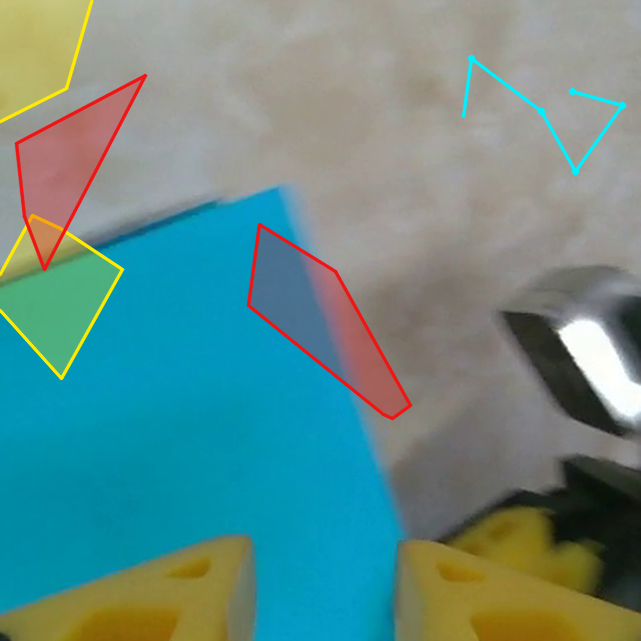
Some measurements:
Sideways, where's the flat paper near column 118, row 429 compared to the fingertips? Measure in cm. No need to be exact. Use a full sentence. The side-to-side move that centers the gripper on the flat paper near column 118, row 429 is 4 centimeters to the left.
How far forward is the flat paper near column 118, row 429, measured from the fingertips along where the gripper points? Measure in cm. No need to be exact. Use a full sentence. Counting only the direction the gripper points, the flat paper near column 118, row 429 is ahead of the jaw tips by 5 centimeters.
